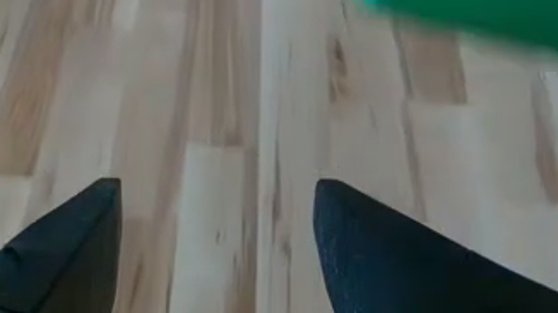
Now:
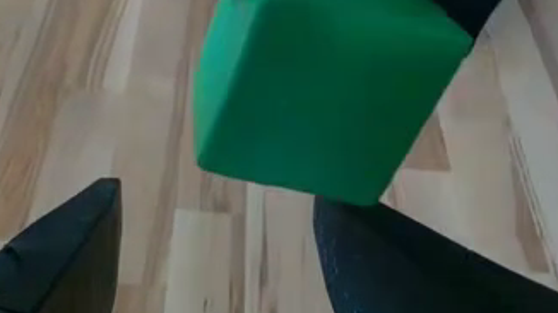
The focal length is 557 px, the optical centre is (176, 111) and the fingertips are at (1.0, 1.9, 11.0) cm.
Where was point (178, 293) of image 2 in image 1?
[190, 226]
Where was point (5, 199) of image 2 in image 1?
[14, 136]
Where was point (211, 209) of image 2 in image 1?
[223, 143]
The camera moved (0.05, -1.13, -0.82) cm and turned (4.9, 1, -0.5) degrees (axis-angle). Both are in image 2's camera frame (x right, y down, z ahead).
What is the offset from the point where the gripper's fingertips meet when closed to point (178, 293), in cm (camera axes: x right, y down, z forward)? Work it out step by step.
In image 1: (190, 226)
Lens distortion: small
Without the rotation = (190, 226) rotated by (-4.9, -1, 0.5) degrees = (179, 277)
Disparity in y = 277 - 293 = -16 px
Pixels from centre = 277 - 111 = 166 px
Depth = (focal length * move down - pixels from centre * move ahead) / disparity = (557 * (-1.13) - 166 * (-0.82)) / (-16) = (-629.41 - (-136.12)) / (-16) = -493.29 / (-16) = 30.8 cm
Right of the camera = (x - centre x) * depth / focal length = (178 - 176) * 30.8 / 557 = 0.1 cm
Down from the camera = (y - centre y) * depth / focal length = (293 - 111) * 30.8 / 557 = 10.1 cm
Offset = (right, down, depth) - fingertips = (0.1, 10.1, 30.8) - (1.0, 1.9, 11.0) = (-0.9, 8.2, 19.8) cm
If I closed now, would that point be between the fingertips? no
